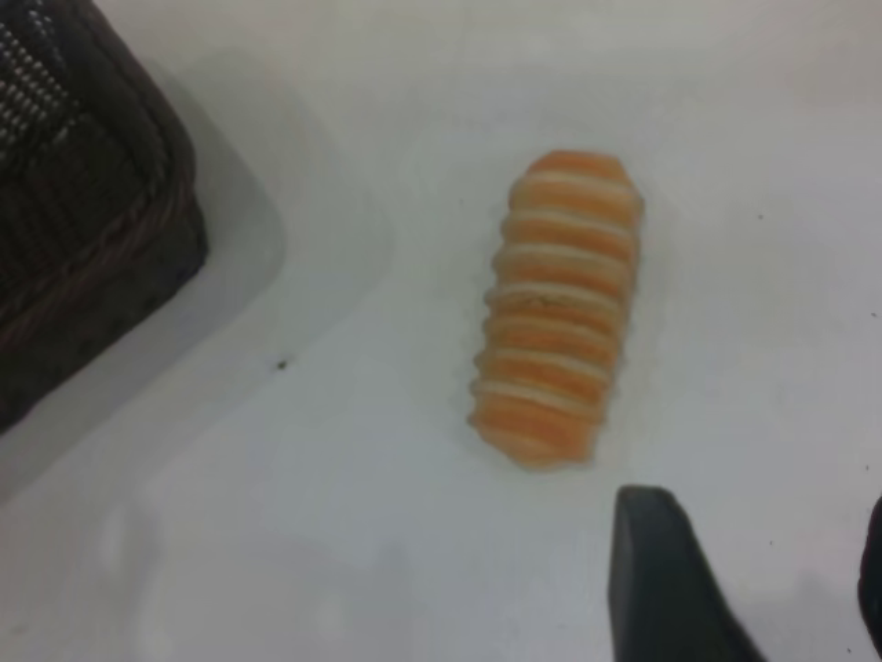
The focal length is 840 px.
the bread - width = 0.06m.
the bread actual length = 0.15m.
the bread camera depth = 0.36m.
